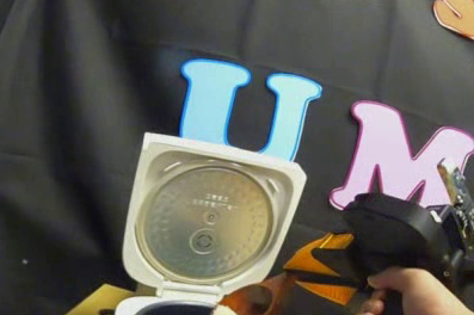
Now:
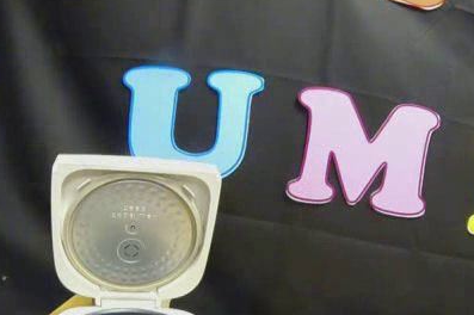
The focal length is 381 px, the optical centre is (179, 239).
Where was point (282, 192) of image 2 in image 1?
[326, 200]
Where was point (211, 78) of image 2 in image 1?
[271, 79]
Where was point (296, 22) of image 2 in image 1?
[356, 35]
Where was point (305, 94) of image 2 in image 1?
[358, 107]
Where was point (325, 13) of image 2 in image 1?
[383, 31]
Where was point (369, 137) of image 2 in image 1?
[412, 155]
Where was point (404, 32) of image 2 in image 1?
[452, 58]
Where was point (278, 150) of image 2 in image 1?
[327, 159]
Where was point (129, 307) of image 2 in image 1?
[194, 300]
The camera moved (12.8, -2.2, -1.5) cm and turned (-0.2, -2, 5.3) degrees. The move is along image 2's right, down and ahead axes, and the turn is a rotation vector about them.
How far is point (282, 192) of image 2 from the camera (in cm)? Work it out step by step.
Match in image 1: (326, 200)
Lens distortion: too large to triangulate
Depth by eye ≈ 84.0 cm
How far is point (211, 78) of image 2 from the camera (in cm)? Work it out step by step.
Match in image 1: (271, 79)
Lens distortion: too large to triangulate
Depth by eye ≈ 80.3 cm
